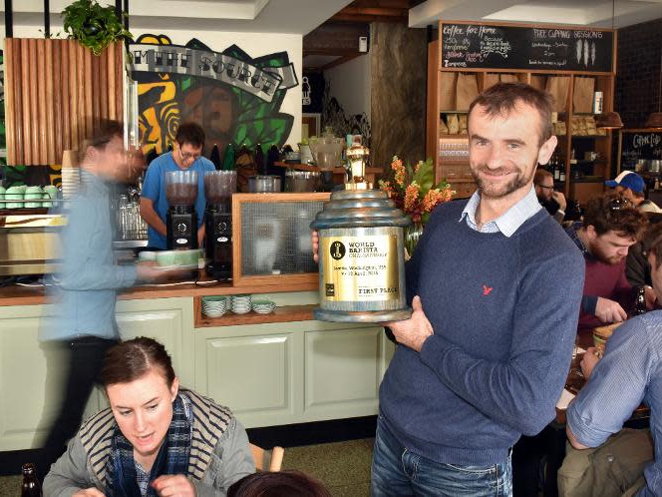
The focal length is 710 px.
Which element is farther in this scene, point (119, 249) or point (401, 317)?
point (119, 249)

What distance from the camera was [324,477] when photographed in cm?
376

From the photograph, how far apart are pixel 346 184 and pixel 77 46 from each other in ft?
10.2

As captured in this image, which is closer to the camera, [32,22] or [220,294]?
[220,294]

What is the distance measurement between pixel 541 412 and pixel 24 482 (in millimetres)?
1406

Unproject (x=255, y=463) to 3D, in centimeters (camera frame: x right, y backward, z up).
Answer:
(-22, -206, -63)

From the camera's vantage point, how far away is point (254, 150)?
8335 mm

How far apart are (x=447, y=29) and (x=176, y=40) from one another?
3.17m

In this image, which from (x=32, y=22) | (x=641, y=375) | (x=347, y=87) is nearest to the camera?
(x=641, y=375)

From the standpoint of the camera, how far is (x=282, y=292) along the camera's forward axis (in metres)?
4.03

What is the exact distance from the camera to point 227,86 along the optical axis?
8680mm

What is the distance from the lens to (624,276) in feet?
11.7

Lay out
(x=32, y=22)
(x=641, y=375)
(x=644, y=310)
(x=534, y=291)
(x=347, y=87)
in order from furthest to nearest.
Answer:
(x=347, y=87)
(x=32, y=22)
(x=644, y=310)
(x=641, y=375)
(x=534, y=291)

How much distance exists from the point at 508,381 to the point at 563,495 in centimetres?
116

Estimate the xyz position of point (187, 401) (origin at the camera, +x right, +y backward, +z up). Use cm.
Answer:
(-41, -202, -44)

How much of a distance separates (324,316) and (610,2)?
8315mm

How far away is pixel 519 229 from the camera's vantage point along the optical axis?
1602mm

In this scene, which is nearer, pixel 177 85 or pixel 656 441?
pixel 656 441

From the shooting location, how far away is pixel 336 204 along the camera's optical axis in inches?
65.0

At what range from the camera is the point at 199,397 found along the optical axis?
2075mm

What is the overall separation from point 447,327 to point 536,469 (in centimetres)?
142

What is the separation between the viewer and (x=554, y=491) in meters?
2.60

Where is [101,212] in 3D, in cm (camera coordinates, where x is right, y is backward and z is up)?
(-99, -304, 16)
